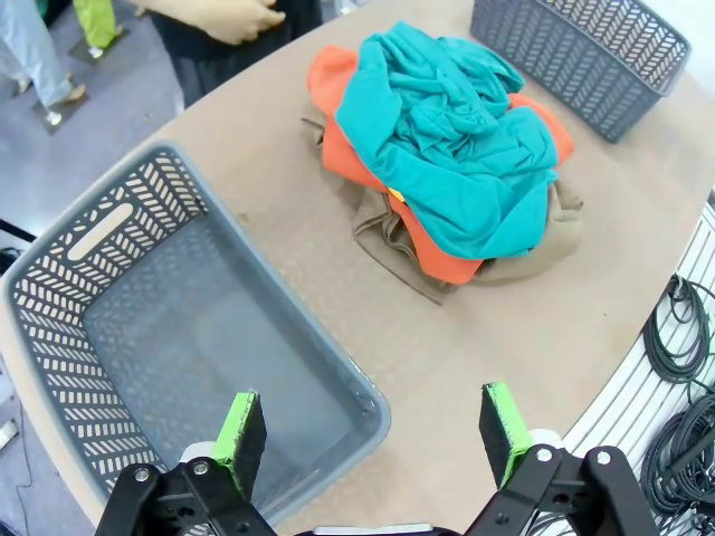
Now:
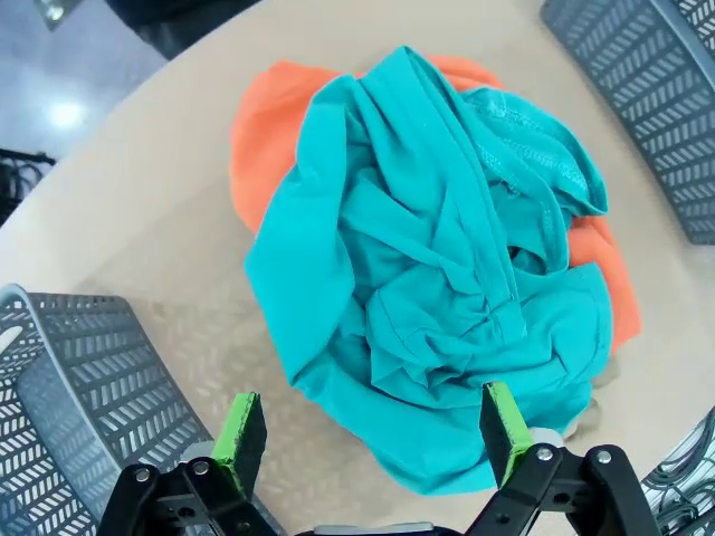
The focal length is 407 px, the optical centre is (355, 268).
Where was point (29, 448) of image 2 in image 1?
[91, 363]
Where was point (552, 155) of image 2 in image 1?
[485, 60]
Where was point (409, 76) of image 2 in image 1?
[408, 29]
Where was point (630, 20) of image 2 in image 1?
[518, 11]
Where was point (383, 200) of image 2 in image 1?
[406, 76]
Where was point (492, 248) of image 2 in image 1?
[465, 86]
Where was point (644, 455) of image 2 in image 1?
[639, 292]
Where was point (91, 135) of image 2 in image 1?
[180, 118]
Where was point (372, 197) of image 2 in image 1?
[400, 75]
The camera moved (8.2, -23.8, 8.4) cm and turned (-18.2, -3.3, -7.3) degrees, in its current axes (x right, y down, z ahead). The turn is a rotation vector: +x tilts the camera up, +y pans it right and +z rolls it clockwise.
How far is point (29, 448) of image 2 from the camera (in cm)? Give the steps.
Same point in image 1: (91, 363)
Lens distortion: too large to triangulate
Depth by eye ≈ 28.9 cm
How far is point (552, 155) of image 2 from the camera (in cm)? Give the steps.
Same point in image 1: (485, 60)
Lens distortion: too large to triangulate
Depth by eye ≈ 19.1 cm
